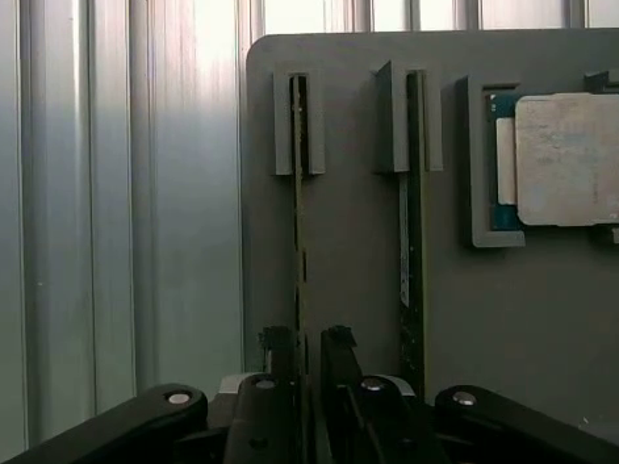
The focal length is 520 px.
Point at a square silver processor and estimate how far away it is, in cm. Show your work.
Pixel: (576, 167)
Edge pixels: (576, 93), (576, 225)
Span in pixels = 225 - 93 = 132 px
Physical span ~ 4.3 cm
Depth = focal length * physical span / span in pixels = 520 * 4.3 / 132 = 16.9 cm
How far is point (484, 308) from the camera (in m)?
0.18
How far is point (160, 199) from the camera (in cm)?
18.8
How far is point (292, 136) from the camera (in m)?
0.16
